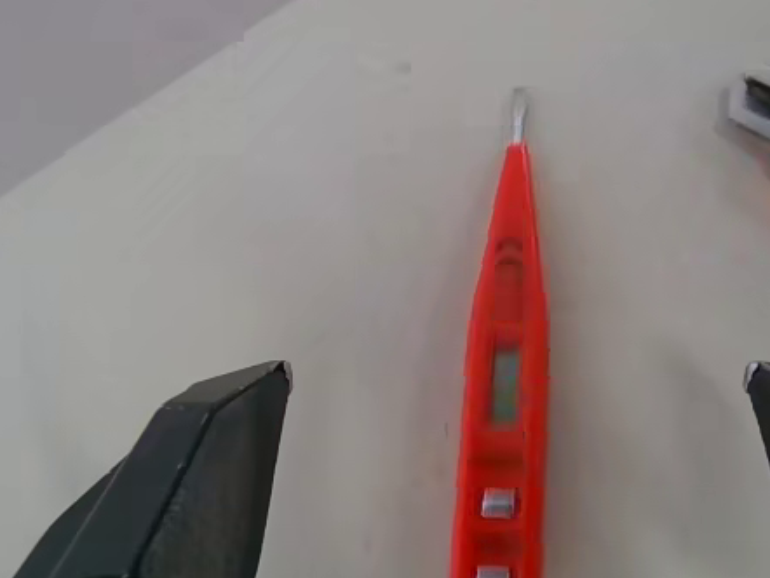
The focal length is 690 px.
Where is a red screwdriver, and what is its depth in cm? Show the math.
Location: (500, 453)
Edge pixels: (463, 359), (547, 362)
Span in pixels = √((547 - 463)² + (362 - 359)²) = 84 px
Actual span ≈ 1.7 cm
Distance from the camera = focal length × actual span / span in pixels = 690 × 1.7 / 84 = 14.0 cm
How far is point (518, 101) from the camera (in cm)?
17.4
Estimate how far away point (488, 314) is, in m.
0.144
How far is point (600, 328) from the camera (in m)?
0.149
